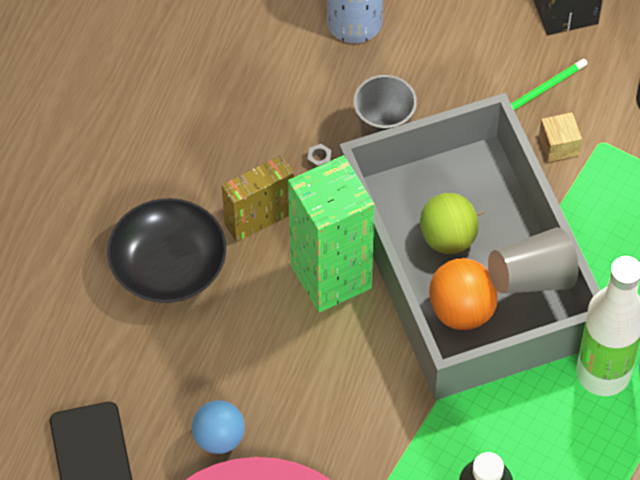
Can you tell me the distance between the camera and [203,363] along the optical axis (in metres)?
2.59

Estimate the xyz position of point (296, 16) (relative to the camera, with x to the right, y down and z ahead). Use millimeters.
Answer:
(-28, -267, 2820)

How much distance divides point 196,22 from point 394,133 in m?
0.32

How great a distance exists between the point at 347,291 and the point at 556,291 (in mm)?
234

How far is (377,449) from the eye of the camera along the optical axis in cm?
254.0

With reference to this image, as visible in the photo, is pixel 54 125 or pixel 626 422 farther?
pixel 54 125

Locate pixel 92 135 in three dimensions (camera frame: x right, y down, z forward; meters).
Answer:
(-0.264, -0.121, 2.738)

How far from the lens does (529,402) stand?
8.419 feet

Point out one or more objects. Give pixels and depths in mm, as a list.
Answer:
- bowl (166, 250): 2657 mm
- ball (218, 427): 2494 mm

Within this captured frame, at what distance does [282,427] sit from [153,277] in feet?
0.77

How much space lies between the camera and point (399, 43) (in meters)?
2.80

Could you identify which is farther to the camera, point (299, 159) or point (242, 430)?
point (299, 159)

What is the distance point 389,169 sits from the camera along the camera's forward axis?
8.888 feet

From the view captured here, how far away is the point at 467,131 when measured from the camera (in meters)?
2.70

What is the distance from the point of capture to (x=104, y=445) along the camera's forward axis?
2.53m

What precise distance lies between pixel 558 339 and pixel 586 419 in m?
0.09

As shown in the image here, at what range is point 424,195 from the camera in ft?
8.83

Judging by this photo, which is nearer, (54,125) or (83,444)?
(83,444)
